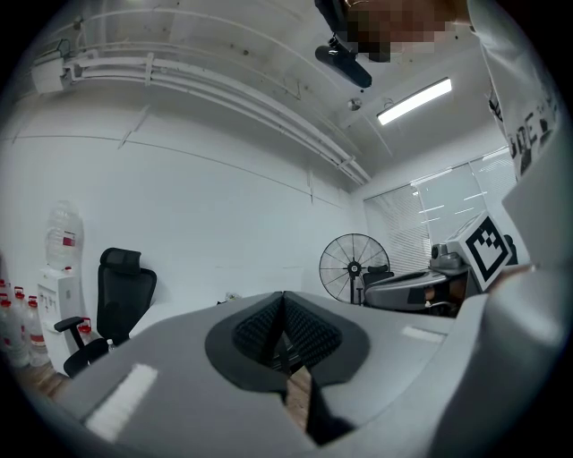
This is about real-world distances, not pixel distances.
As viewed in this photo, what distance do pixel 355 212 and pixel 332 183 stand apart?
83.9cm

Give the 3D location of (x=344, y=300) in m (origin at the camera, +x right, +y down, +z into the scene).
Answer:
(0.683, 0.859, 1.364)

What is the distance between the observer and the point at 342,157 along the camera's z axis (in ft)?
6.64

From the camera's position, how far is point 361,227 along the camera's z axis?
2.62 meters

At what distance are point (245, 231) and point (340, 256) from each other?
1084 millimetres

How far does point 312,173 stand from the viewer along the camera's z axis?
2.25 meters

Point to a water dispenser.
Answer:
(58, 304)

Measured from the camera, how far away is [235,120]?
1.59 meters

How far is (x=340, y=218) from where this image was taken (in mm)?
2420

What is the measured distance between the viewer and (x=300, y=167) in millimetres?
2117

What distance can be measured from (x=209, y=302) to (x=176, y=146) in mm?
1570

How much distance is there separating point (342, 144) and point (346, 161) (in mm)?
915

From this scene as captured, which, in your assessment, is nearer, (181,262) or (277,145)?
(181,262)

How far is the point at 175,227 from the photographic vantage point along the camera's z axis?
3.126 ft

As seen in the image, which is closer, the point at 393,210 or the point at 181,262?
the point at 181,262

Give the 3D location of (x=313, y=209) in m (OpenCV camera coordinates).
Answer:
(0.443, -0.245, 2.026)

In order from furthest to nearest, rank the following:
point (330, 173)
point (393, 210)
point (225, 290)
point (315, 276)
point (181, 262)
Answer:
point (330, 173) > point (393, 210) > point (315, 276) > point (225, 290) > point (181, 262)

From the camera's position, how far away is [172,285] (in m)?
0.84
